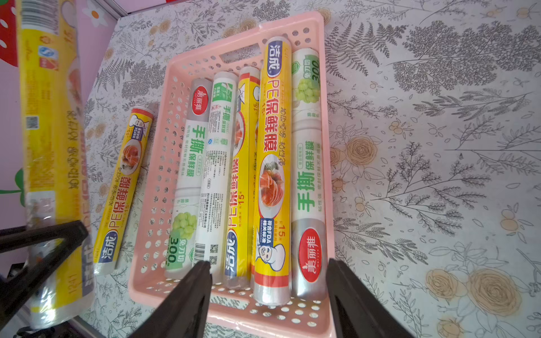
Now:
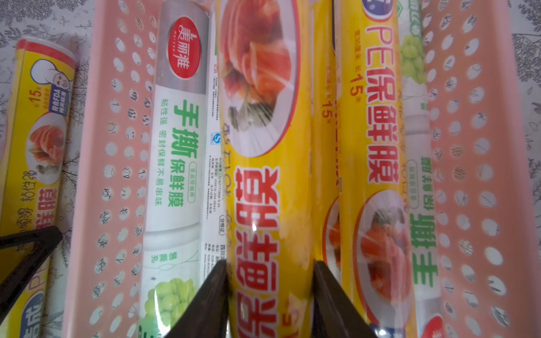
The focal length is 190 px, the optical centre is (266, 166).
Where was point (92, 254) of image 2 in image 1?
[153, 192]
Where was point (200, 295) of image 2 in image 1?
on the gripper
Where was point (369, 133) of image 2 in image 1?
[265, 129]
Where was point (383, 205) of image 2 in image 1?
[268, 161]
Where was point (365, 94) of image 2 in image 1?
[265, 111]
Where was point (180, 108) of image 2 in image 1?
[195, 129]
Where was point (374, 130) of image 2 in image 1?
[267, 127]
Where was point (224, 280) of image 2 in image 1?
on the gripper
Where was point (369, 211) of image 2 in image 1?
[263, 165]
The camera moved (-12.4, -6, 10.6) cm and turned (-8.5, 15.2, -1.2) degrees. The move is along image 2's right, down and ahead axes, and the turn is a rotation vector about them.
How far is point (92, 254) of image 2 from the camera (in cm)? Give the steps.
Same point in image 1: (153, 192)
Lens distortion: small, but non-square pixels can throw off triangulation
Depth ≈ 12.2 cm
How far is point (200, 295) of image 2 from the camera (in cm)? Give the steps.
Same point in image 1: it moves with the camera, so can't triangulate
Depth ≈ 7.2 cm
